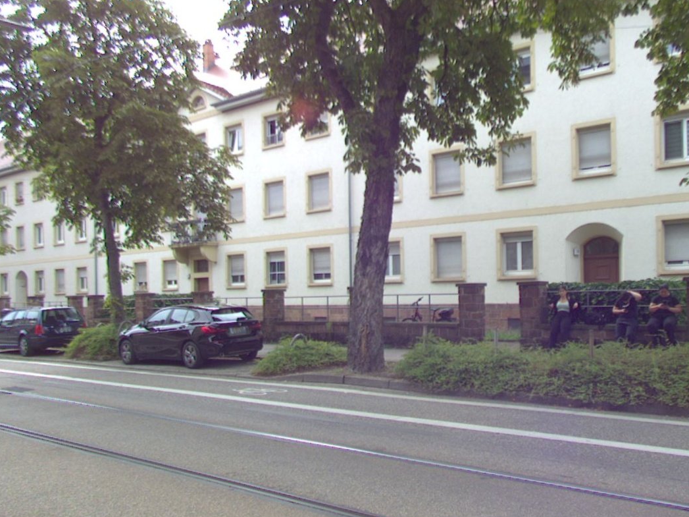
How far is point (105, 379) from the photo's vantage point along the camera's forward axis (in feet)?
43.0

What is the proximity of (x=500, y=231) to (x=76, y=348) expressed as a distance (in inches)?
529

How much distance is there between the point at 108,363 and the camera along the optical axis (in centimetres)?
1746

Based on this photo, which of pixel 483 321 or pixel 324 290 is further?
pixel 324 290

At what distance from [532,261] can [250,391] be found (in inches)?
520

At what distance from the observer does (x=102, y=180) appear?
1779 cm

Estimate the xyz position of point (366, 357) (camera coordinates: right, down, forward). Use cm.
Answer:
(43, 179, 1217)

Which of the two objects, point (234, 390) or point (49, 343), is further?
point (49, 343)

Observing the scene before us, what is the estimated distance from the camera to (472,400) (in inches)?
362

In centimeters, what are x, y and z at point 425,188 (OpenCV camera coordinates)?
(299, -248, 2399)

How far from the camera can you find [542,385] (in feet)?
30.0

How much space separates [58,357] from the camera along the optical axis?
19.6 m

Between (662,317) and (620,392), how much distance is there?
4.94 metres

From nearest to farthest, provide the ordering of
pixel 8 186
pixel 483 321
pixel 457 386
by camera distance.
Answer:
pixel 457 386 < pixel 483 321 < pixel 8 186

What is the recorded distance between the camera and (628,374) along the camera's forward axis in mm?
8534

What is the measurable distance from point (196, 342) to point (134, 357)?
8.59 feet

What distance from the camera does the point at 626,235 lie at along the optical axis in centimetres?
1901

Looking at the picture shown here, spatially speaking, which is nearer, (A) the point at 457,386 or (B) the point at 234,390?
(A) the point at 457,386

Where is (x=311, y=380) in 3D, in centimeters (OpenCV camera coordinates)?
(-59, 219, 1202)

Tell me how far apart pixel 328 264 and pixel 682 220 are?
1392 centimetres

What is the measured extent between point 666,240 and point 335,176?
13230 millimetres

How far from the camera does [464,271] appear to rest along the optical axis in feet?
74.5

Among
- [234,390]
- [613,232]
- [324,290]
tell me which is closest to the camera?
[234,390]
